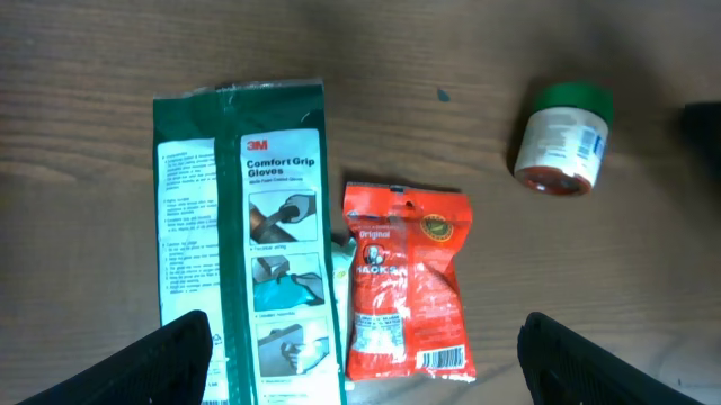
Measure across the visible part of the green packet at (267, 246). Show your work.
True size ≈ 13.1 cm
Edge pixels: (158, 257), (329, 240)
Size in pixels = √((329 - 158)² + (257 - 240)²) = 172 px
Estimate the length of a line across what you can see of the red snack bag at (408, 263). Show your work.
True size ≈ 15.3 cm
Edge pixels: (407, 188), (411, 373)
Size in pixels = √((411 - 407)² + (373 - 188)²) = 185 px
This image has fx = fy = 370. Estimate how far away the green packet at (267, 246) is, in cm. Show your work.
Depth = focal length × true size / size in pixels = 370 × 13.1 / 172 = 28.2 cm
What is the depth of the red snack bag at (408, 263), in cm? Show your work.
Depth = focal length × true size / size in pixels = 370 × 15.3 / 185 = 30.6 cm
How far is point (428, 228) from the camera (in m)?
0.30
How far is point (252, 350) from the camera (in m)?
0.26
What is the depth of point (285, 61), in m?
0.32
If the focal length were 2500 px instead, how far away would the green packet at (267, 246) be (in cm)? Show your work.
Depth = focal length × true size / size in pixels = 2500 × 13.1 / 172 = 190.4 cm
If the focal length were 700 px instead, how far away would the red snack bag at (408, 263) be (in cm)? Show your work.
Depth = focal length × true size / size in pixels = 700 × 15.3 / 185 = 57.9 cm
